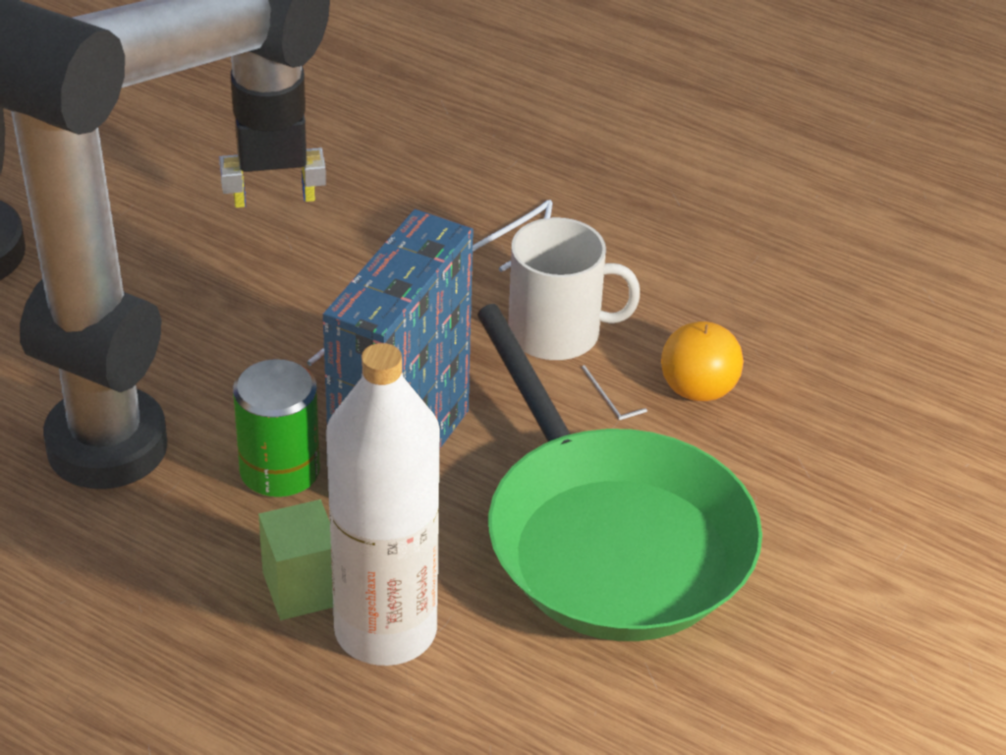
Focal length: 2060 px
Tell me which of the bottle at (383,514) and the pan at (617,521) is more distant from the lens. Answer: The pan.
Tell me which of the block at (298,558) and the spot at (549,21) is more distant from the lens. Answer: The spot at (549,21).
Tell me which of the mug at (561,301) and the spot at (950,158) is more distant from the lens. Answer: The spot at (950,158).
Tell me how far into the scene the spot at (309,332) sits, measured from the camera. Answer: 2.05 m.
How far into the scene is the spot at (559,262), counting from the camera? Answer: 2.06 m.
Less than 4.1 m between the lens and the spot at (690,304)? True or false? Answer: True.
The spot at (920,369) — depth? Answer: 2.03 m.
